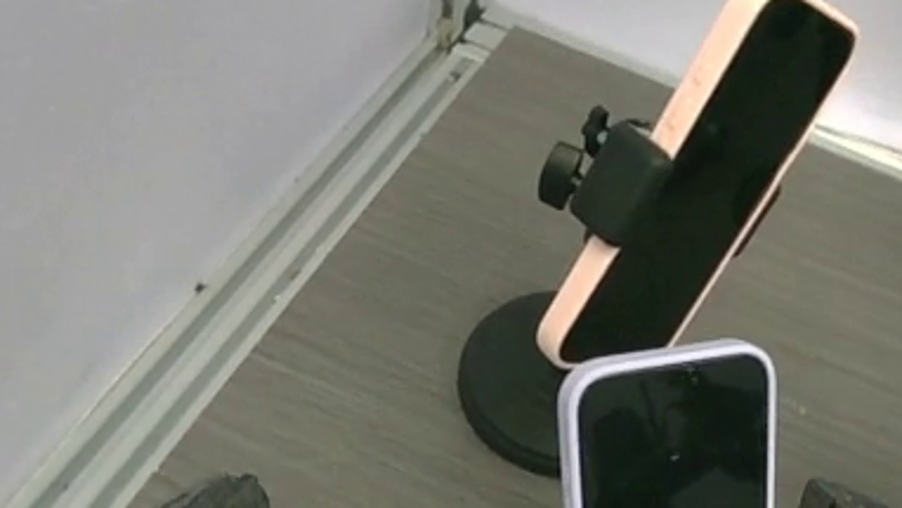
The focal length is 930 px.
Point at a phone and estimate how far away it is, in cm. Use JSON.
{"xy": [669, 428], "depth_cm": 30.1}
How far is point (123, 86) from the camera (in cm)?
41.3
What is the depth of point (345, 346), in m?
0.493
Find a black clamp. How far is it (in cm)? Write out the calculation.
Location: (610, 178)
Edges: (576, 217), (636, 121)
Size in pixels = sqrt((636 - 576)^2 + (217 - 121)^2) = 113 px
Actual size: about 3.7 cm
Depth = focal length * actual size / size in pixels = 930 * 3.7 / 113 = 30.5 cm
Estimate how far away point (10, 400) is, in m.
0.430
